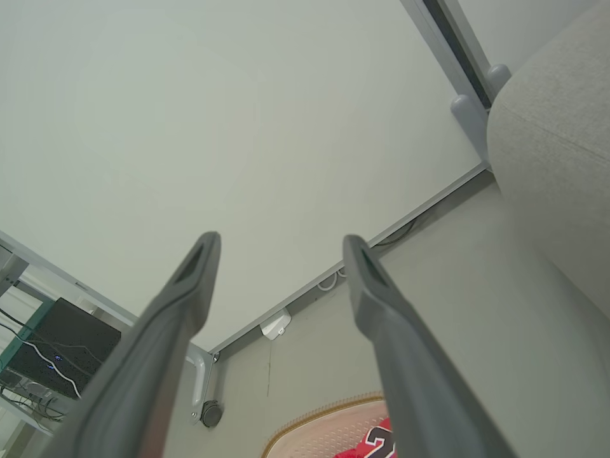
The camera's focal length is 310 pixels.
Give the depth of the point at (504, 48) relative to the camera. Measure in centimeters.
That's 58.2 cm.
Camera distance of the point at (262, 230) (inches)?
28.9 in from the camera.
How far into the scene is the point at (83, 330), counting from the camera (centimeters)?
Depth: 156.1 cm.
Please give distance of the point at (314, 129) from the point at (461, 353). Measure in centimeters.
Around 48.7 cm.
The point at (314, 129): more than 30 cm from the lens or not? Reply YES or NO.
YES
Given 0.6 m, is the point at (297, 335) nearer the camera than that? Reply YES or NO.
NO
